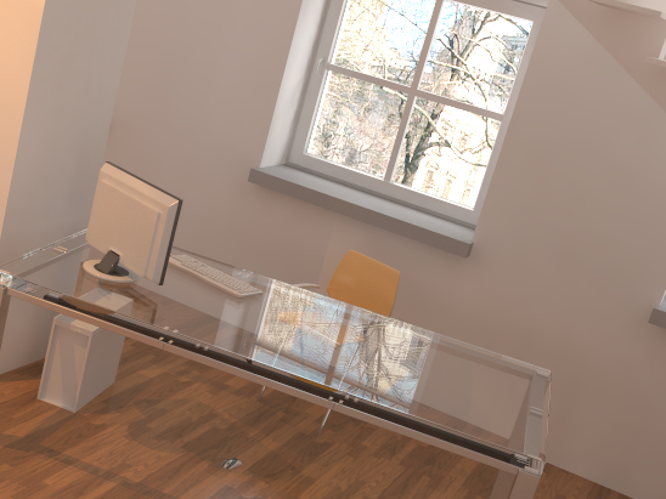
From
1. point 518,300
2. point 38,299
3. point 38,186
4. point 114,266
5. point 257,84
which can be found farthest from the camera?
point 257,84

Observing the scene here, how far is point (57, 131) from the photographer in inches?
189

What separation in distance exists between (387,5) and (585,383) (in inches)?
138

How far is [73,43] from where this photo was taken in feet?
15.4

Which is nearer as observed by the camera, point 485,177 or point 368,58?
point 485,177

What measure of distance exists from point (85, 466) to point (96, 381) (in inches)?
26.6

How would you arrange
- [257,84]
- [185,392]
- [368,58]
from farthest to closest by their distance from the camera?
[368,58] → [257,84] → [185,392]

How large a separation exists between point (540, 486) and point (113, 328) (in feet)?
8.27

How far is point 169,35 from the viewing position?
20.9 ft

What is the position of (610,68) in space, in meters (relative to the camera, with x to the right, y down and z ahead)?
(1.36, -0.89, 5.49)

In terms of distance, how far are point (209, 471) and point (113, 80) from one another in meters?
1.89

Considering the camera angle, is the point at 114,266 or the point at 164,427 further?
the point at 164,427

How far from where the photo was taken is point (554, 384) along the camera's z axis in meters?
5.81

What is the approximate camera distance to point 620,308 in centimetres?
563

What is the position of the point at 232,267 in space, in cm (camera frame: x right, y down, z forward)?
(-48, 9, 510)

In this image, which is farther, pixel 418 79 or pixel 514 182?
pixel 418 79

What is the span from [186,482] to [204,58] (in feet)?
9.03

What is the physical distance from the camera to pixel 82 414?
16.0 feet

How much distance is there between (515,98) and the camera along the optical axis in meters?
6.01

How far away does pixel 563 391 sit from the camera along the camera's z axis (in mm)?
5795

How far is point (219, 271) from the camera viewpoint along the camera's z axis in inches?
193

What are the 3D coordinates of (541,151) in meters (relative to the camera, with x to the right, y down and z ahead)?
(1.06, -0.50, 5.66)

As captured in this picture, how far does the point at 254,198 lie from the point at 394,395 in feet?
8.10
